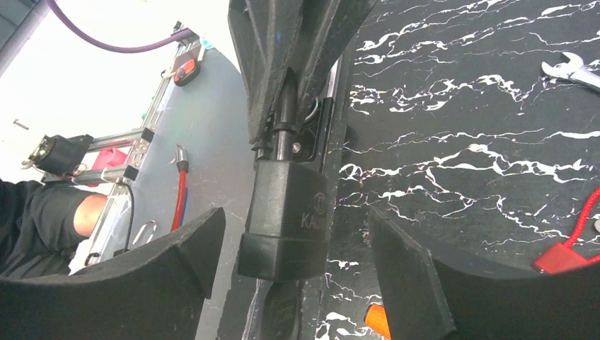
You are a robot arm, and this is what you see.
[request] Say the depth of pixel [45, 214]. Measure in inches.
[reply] 33.9 inches
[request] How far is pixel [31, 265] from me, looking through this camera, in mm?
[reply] 846 millimeters
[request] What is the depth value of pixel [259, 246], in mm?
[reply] 117 millimeters
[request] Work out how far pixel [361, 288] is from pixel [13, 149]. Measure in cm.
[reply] 99.6 centimeters
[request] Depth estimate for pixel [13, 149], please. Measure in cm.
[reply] 83.0 centimeters
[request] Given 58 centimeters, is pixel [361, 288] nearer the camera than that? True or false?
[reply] true
